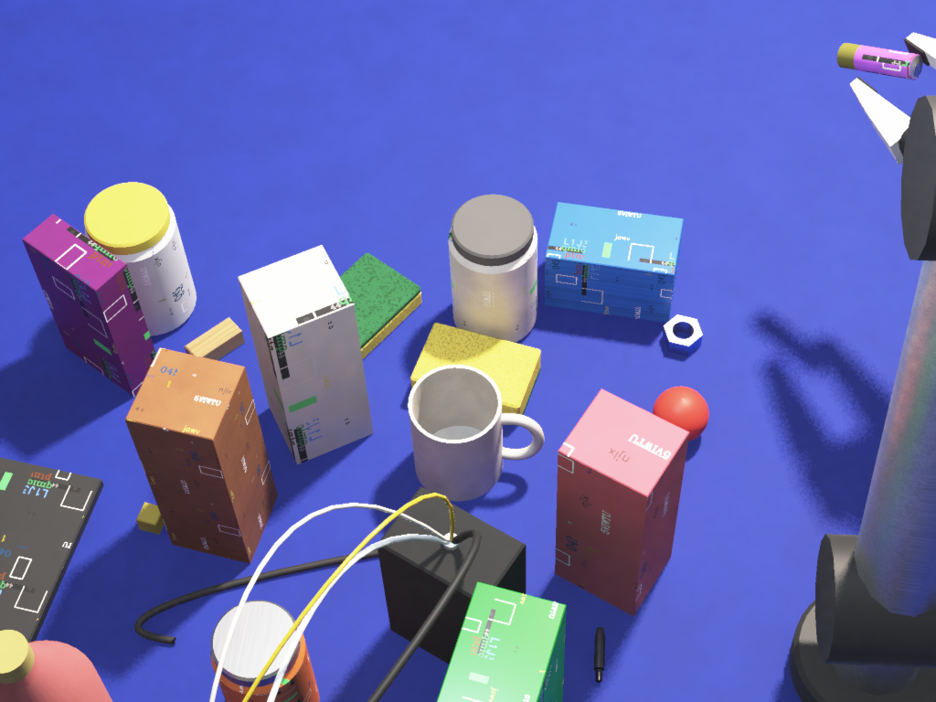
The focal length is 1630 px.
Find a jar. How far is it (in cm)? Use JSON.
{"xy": [494, 267], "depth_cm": 144.0}
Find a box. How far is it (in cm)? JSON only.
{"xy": [204, 453], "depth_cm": 127.1}
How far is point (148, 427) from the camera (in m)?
1.261
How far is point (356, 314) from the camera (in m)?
1.536
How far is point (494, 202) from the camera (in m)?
1.462
